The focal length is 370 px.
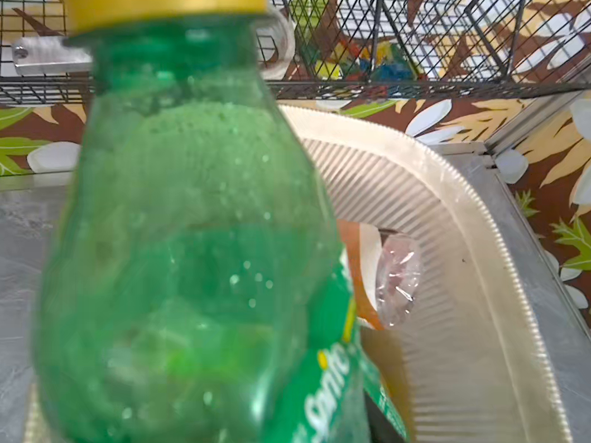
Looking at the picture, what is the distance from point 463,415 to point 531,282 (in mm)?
507

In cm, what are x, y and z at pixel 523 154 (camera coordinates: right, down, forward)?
(42.9, -12.6, 80.5)

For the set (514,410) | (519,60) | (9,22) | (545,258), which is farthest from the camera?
(545,258)

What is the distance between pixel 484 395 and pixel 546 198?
649mm

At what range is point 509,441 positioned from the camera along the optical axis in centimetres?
23.1

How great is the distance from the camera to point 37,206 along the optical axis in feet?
1.412

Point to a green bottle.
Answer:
(195, 271)

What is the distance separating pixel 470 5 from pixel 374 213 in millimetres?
305

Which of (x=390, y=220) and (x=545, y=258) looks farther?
(x=545, y=258)

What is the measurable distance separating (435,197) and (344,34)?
24.8cm

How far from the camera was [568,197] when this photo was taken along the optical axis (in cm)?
74.5

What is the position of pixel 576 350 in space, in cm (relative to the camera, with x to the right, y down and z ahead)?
(41.1, 17.8, 65.7)

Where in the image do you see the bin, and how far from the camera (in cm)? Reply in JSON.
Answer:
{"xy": [474, 330], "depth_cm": 25.9}

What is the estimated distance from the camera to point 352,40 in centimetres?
45.1

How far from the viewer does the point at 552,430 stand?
212 mm

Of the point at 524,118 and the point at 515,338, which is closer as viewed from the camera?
the point at 515,338

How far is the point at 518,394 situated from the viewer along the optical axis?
23.1cm

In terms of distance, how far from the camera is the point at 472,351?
25.8 centimetres

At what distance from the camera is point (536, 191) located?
0.793 m
